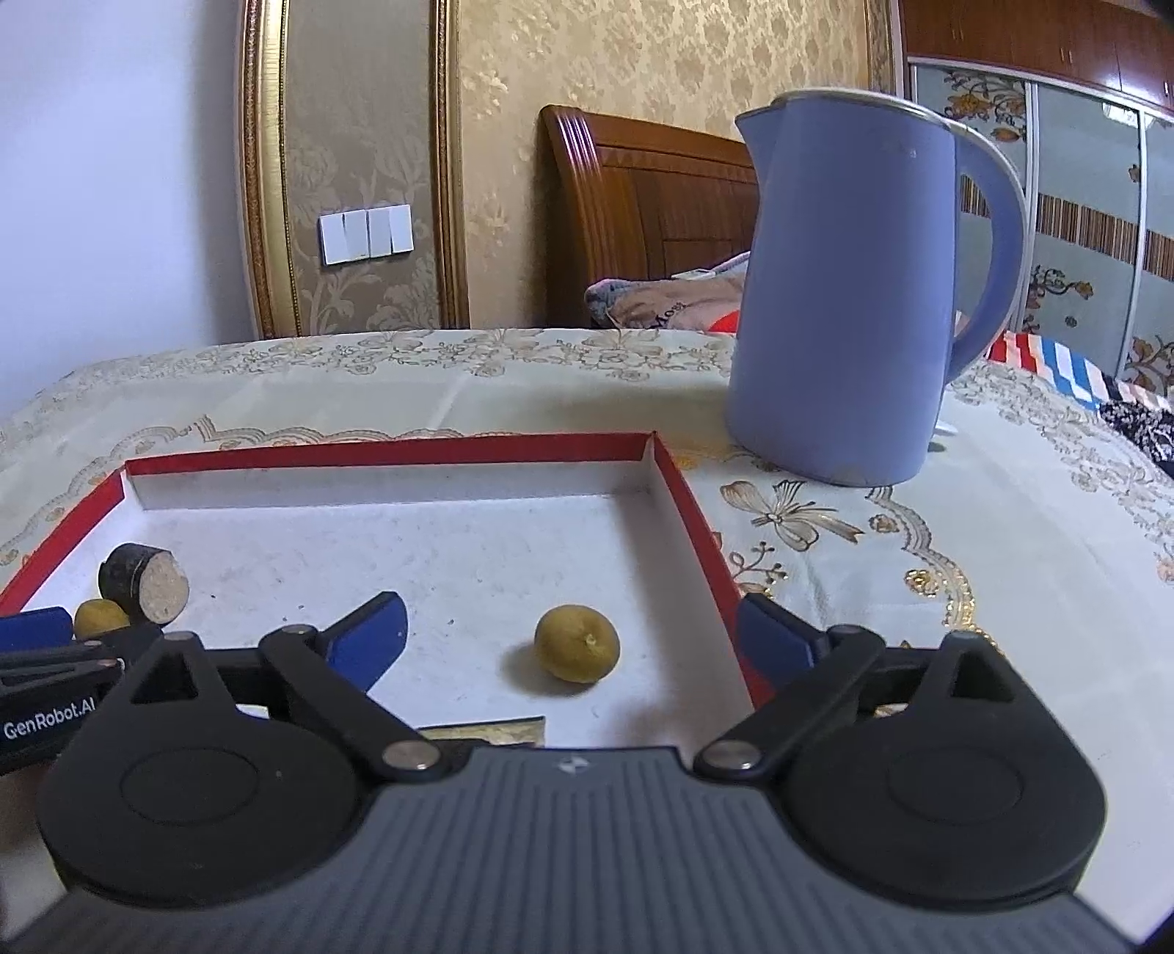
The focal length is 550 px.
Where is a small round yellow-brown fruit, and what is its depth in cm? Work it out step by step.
Position in the image: (577, 643)
Edge pixels: (534, 644), (619, 644)
Size in pixels = 619 - 534 = 85 px
Physical size ≈ 2.9 cm
Distance from the camera = focal length * physical size / size in pixels = 550 * 2.9 / 85 = 18.8 cm
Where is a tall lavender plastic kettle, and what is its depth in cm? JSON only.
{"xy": [850, 349], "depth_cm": 27.6}
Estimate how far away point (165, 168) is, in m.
0.645
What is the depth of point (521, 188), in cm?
108.7
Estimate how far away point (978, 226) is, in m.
2.401
